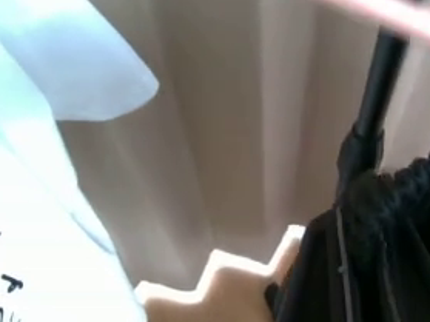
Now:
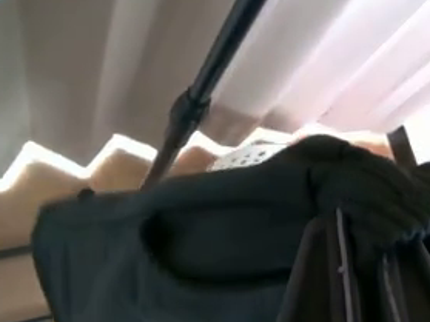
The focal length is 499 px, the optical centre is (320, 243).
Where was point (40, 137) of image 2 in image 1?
[223, 244]
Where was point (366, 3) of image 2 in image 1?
out of view
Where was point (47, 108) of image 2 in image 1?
[223, 212]
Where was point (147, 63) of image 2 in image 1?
[307, 143]
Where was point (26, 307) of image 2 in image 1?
out of view
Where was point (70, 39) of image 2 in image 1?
[229, 135]
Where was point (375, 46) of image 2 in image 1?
out of view
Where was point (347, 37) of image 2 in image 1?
out of view
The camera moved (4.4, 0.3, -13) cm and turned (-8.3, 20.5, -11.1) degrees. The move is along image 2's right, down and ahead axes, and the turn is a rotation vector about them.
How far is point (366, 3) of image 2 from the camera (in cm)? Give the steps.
In image 1: out of view, so can't triangulate
Estimated depth ≈ 92.3 cm
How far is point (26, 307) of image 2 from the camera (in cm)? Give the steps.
In image 1: out of view, so can't triangulate
Estimated depth ≈ 108.2 cm
